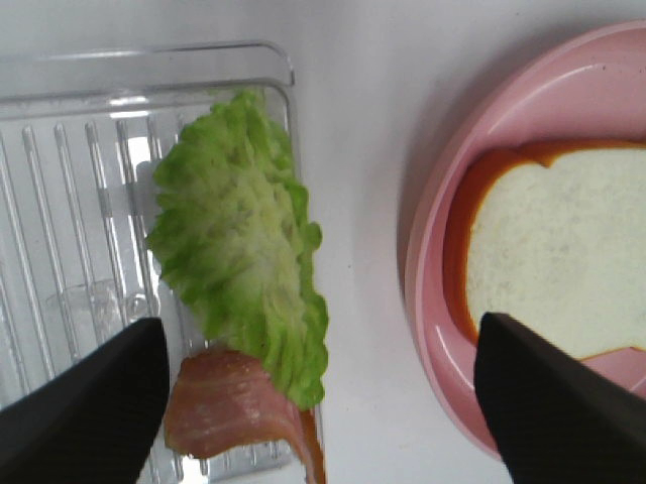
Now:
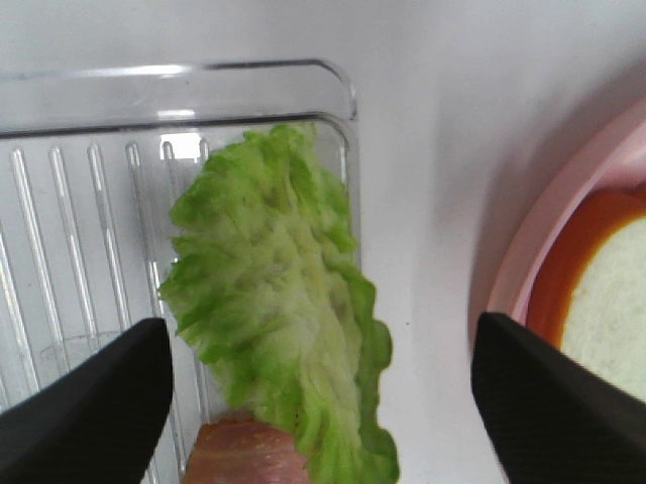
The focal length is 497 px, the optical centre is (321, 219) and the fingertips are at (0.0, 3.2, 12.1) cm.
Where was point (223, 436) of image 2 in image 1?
[201, 367]
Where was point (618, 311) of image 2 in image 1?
[507, 241]
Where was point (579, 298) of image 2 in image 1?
[477, 232]
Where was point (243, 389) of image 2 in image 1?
[217, 325]
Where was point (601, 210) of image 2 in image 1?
[488, 164]
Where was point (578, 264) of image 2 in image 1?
[474, 204]
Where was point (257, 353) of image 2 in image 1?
[228, 293]
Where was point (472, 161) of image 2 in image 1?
[390, 130]
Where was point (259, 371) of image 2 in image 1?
[230, 308]
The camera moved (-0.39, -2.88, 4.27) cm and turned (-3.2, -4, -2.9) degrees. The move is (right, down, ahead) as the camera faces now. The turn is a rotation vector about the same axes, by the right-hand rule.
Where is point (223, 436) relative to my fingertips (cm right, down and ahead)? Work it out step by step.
Same point in image 1: (201, 367)
Lens distortion: small
With the camera's turn undone = (201, 367) rotated by (3.2, 4, 2.9) degrees = (232, 330)
Disparity in y = 330 − 436 = -106 px
Pixels from centre = 330 − 219 = 111 px
Depth = (focal length × move down − pixels from centre × move ahead) ÷ disparity = (497 × (-2.88) − 111 × 4.27) ÷ (-106) = (-1431.36 − 473.97) ÷ (-106) = -1905.33 ÷ (-106) = 18.0 cm
Right of the camera = (x − centre x) × depth ÷ focal length = (223 − 321) × 18.0 ÷ 497 = -3.5 cm
Down from the camera = (y − centre y) × depth ÷ focal length = (436 − 219) × 18.0 ÷ 497 = 7.9 cm
From the fingertips = (right, down, depth) − fingertips = (-3.5, 7.9, 18.0) − (0.0, 3.2, 12.1) = (-3.5, 4.7, 5.9) cm
Between the fingers? no
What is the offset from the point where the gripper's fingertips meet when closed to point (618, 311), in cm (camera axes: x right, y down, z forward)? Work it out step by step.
Same point in image 1: (507, 241)
Lens distortion: small
With the camera's turn undone = (507, 241) rotated by (3.2, 4, 2.9) degrees = (547, 224)
Disparity in y = 224 − 311 = -87 px
Pixels from centre = 224 − 219 = 5 px
Depth = (focal length × move down − pixels from centre × move ahead) ÷ disparity = (497 × (-2.88) − 5 × 4.27) ÷ (-87) = (-1431.36 − 21.35) ÷ (-87) = -1452.71 ÷ (-87) = 16.7 cm
Right of the camera = (x − centre x) × depth ÷ focal length = (618 − 321) × 16.7 ÷ 497 = 10.0 cm
Down from the camera = (y − centre y) × depth ÷ focal length = (311 − 219) × 16.7 ÷ 497 = 3.1 cm
From the fingertips = (right, down, depth) − fingertips = (10.0, 3.1, 16.7) − (0.0, 3.2, 12.1) = (10.0, -0.1, 4.6) cm
Between the fingers? no
